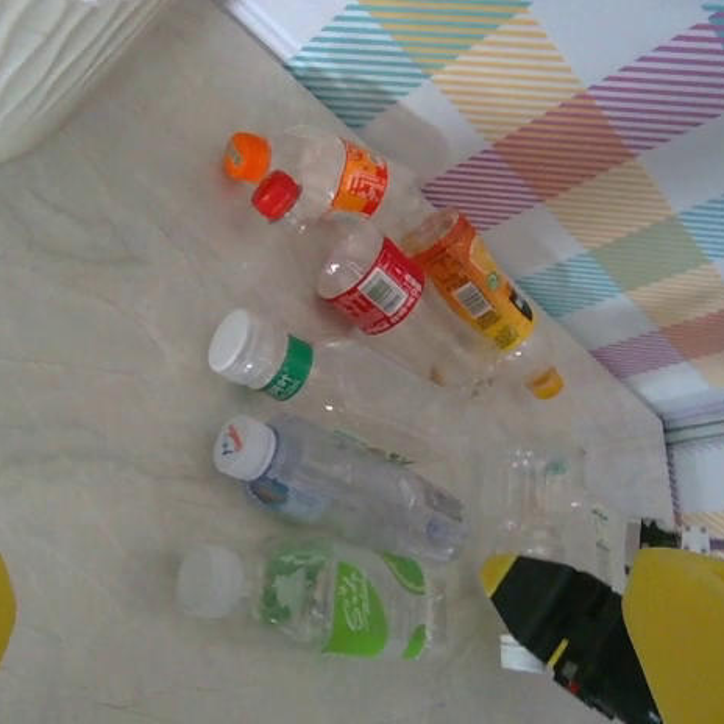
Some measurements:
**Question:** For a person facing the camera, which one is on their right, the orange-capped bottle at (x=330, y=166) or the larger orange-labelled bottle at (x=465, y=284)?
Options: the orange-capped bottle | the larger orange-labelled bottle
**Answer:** the orange-capped bottle

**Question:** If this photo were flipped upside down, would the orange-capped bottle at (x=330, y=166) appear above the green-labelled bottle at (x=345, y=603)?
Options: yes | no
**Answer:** no

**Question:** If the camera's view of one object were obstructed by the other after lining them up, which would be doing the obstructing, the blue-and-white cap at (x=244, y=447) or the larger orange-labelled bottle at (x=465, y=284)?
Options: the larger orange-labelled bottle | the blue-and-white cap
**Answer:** the blue-and-white cap

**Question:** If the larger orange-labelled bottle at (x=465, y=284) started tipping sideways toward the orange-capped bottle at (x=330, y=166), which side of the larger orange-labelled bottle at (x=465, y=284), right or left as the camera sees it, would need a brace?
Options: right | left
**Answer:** left

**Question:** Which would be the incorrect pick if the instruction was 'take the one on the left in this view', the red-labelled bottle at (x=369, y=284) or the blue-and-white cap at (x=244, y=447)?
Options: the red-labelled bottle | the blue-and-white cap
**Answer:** the red-labelled bottle

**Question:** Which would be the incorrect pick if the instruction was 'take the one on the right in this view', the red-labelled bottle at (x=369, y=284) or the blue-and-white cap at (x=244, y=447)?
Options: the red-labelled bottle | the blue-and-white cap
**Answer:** the blue-and-white cap

